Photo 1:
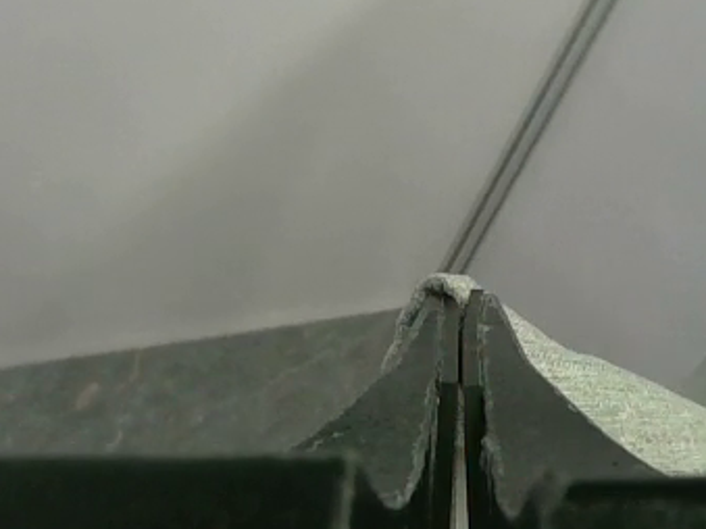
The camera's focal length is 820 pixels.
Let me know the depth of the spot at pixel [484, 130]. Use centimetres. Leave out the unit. 101.9
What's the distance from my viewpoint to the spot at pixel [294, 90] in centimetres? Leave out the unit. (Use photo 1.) 81.0
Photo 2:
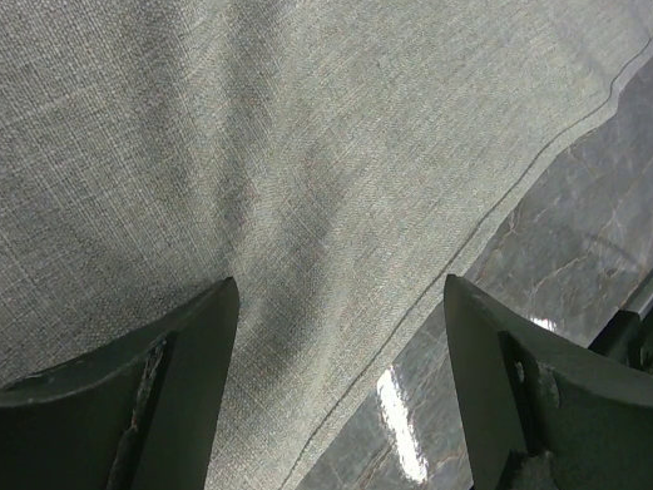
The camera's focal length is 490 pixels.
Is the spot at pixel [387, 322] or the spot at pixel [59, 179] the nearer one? spot at pixel [59, 179]
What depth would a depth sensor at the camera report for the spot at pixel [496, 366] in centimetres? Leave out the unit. 9.9
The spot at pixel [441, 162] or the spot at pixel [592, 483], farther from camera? spot at pixel [441, 162]
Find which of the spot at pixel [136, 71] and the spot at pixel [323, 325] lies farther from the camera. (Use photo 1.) spot at pixel [323, 325]
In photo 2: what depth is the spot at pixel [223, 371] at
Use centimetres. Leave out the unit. 13.7
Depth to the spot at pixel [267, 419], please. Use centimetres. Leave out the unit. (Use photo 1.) 89.2
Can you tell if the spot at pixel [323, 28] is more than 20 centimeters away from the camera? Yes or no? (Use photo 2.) no
